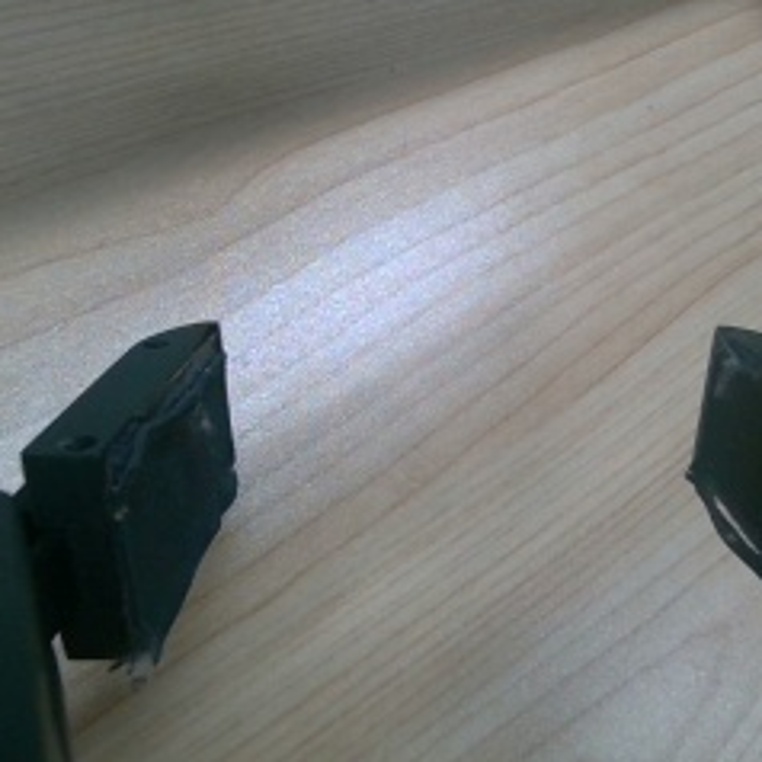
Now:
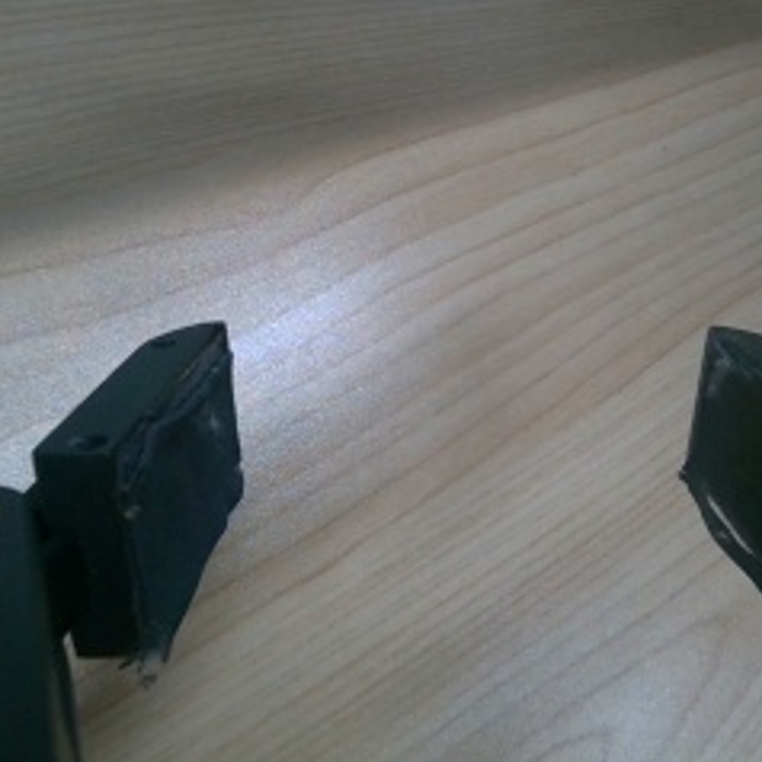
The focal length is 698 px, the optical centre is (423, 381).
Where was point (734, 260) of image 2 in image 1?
[733, 225]
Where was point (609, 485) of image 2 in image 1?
[592, 485]
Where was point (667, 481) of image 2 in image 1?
[661, 477]
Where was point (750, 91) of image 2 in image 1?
[749, 35]
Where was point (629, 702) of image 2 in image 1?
[618, 727]
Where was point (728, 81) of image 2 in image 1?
[723, 27]
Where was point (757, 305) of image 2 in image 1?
[760, 273]
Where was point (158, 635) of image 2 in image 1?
on the gripper
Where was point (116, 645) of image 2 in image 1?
on the gripper
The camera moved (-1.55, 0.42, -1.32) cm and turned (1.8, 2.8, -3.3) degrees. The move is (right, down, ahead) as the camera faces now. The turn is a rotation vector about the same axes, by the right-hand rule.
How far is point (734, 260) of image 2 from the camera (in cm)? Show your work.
In image 1: (733, 225)
Lens distortion: small
With the camera's turn undone = (733, 225) rotated by (-1.8, -2.8, 3.3) degrees = (699, 267)
Disparity in x = 699 − 734 = -35 px
Pixels from centre = 699 − 423 = 276 px
Depth = (focal length × move right − pixels from centre × move ahead) ÷ disparity = (698 × (-1.55) − 276 × (-1.32)) ÷ (-35) = (-1081.9 − (-364.32)) ÷ (-35) = -717.58 ÷ (-35) = 20.5 cm
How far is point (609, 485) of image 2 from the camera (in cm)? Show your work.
In image 1: (592, 485)
Lens distortion: small
With the camera's turn undone = (592, 485) rotated by (-1.8, -2.8, 3.3) degrees = (550, 515)
Disparity in x = 550 − 609 = -59 px
Pixels from centre = 550 − 423 = 127 px
Depth = (focal length × move right − pixels from centre × move ahead) ÷ disparity = (698 × (-1.55) − 127 × (-1.32)) ÷ (-59) = (-1081.9 − (-167.64)) ÷ (-59) = -914.26 ÷ (-59) = 15.5 cm
